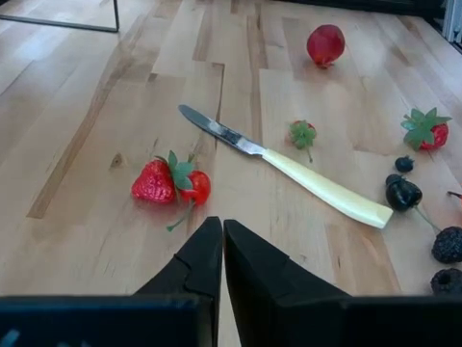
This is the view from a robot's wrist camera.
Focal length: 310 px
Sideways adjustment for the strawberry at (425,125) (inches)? 8.3 inches to the right.
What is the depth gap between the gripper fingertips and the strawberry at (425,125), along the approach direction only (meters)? 0.199 meters along the approach axis.
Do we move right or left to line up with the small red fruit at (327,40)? From what I can see, right.
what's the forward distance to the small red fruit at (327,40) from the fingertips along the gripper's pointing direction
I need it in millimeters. About 332 millimeters, forward only.
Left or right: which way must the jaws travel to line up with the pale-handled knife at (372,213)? That's right.
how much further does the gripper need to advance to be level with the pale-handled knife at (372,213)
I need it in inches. I'd say 4.4 inches.
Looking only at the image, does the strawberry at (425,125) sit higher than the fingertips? Yes.
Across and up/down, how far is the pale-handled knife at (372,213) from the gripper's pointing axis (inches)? Go 4.8 inches to the right and 1.9 inches down.
